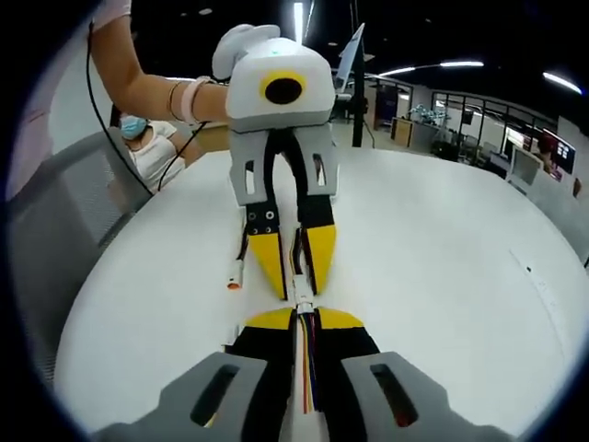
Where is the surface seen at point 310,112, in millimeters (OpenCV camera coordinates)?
(7, -78, 120)

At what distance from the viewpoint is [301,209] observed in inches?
5.46

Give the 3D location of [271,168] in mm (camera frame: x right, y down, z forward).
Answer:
(-24, -44, 150)

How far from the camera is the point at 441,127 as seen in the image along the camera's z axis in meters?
3.576

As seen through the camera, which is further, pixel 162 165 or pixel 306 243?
pixel 162 165

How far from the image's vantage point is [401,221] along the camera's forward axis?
0.219 meters

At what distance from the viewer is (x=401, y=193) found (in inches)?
11.22

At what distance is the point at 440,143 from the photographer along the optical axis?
141.62 inches

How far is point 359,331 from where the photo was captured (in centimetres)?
7.6

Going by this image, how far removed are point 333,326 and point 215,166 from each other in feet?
1.380

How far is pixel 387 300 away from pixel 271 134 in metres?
0.160

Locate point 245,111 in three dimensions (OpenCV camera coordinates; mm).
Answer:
(-37, -75, 111)

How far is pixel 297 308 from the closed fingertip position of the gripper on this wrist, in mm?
14

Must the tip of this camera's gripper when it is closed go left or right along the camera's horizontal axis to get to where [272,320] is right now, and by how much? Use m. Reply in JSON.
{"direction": "left", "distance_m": 0.026}

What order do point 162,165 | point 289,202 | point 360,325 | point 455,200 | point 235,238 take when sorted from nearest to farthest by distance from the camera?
point 360,325, point 235,238, point 289,202, point 455,200, point 162,165

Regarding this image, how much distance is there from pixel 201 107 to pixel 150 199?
21.1cm

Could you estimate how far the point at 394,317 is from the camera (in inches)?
4.69

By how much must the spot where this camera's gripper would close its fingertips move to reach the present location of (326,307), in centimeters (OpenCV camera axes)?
(0.7, 0.5, 0.3)

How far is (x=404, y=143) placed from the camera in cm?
402.3

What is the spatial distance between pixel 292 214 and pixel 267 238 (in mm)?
103

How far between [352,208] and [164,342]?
0.809 ft

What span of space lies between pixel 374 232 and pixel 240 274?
143mm

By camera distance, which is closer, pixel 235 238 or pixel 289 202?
pixel 235 238

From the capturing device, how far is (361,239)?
7.58 inches

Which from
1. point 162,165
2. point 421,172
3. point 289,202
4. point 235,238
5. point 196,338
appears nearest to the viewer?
point 196,338

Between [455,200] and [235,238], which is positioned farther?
[455,200]

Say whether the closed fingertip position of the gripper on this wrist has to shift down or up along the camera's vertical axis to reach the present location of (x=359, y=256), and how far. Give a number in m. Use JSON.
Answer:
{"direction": "up", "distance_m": 0.025}
